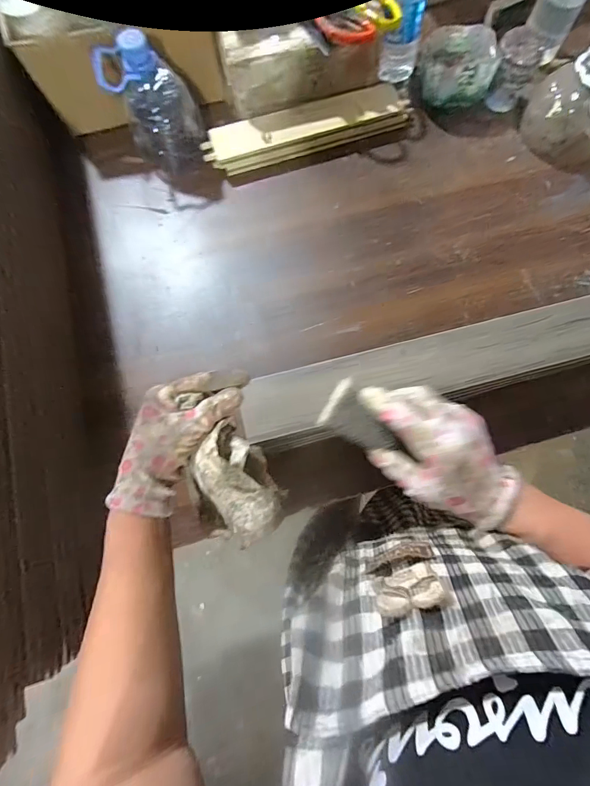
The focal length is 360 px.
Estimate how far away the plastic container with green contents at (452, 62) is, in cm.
55.0
